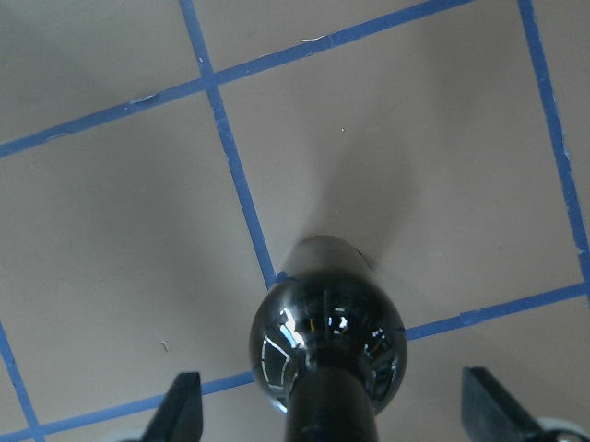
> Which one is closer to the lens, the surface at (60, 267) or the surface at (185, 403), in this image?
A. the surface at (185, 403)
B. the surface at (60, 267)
A
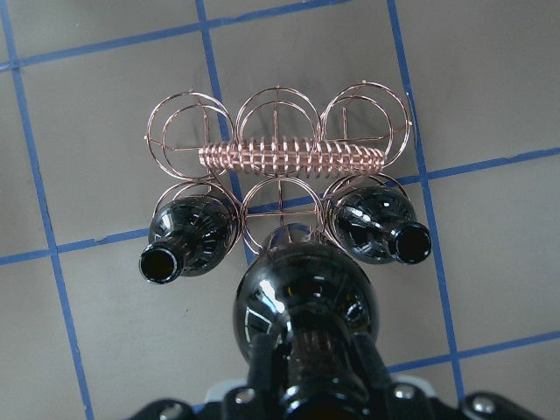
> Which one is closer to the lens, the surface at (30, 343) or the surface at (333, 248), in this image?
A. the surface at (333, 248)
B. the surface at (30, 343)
A
